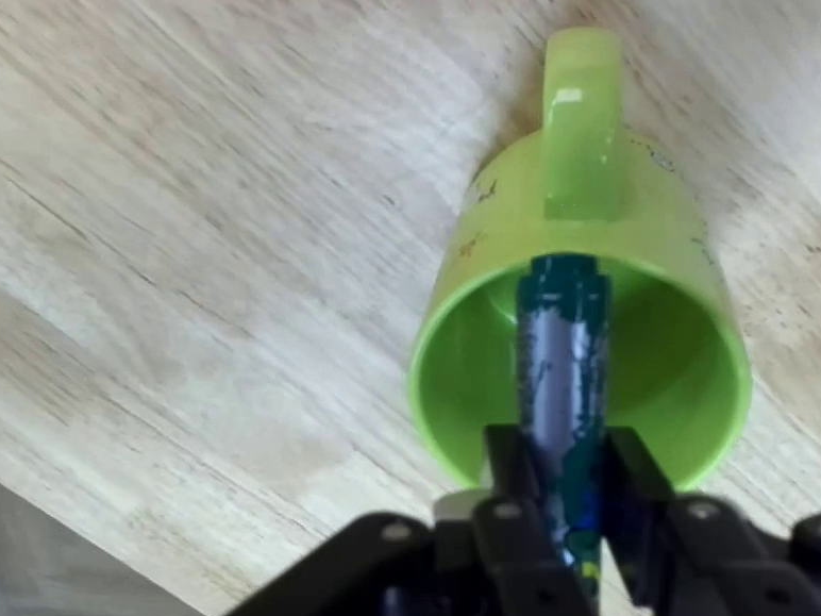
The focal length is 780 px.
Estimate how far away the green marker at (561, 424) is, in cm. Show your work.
Physical size ≈ 1.7 cm
Edges: (520, 423), (603, 426)
Apparent size = sqrt((603 - 520)^2 + (426 - 423)^2) = 83 px
Distance = focal length * physical size / apparent size = 780 * 1.7 / 83 = 16.0 cm
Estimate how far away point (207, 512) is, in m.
0.397
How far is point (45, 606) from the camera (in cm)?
174.1
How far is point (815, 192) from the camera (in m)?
0.250
